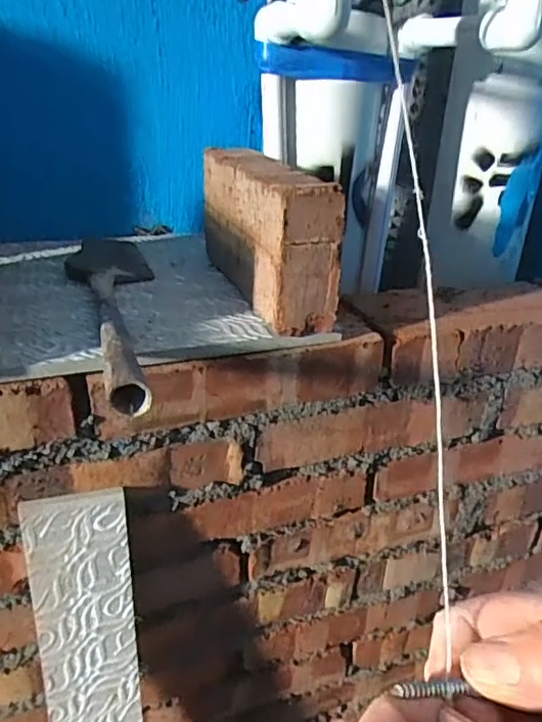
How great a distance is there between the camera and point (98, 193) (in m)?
0.627

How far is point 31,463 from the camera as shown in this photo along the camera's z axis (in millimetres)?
385

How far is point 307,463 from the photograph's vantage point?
1.552ft

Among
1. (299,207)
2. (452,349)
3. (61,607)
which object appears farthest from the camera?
(452,349)

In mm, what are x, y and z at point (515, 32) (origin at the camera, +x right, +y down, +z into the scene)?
(182, -245, 432)

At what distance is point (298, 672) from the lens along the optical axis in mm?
595

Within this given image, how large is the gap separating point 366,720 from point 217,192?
0.433 meters

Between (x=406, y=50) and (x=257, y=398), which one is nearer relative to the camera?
(x=257, y=398)

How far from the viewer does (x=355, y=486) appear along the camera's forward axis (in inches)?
19.81

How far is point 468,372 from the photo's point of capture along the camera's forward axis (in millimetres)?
494

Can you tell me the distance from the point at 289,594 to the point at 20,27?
0.566 metres

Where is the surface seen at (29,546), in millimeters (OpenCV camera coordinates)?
(-166, 128, 399)

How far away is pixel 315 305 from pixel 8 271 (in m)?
0.290

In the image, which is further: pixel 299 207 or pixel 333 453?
pixel 333 453

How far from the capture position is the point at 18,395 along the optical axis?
360 mm

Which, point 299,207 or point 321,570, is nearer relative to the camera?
point 299,207

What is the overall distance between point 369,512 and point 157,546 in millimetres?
193

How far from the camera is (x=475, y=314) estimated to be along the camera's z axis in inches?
19.91

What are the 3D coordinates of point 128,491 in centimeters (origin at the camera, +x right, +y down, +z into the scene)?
(-10.4, 9.5, 42.3)

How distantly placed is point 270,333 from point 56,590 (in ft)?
0.784

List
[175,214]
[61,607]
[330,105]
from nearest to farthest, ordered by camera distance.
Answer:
1. [61,607]
2. [330,105]
3. [175,214]

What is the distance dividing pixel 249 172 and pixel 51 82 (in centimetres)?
24.6

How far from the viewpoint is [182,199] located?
0.636 meters
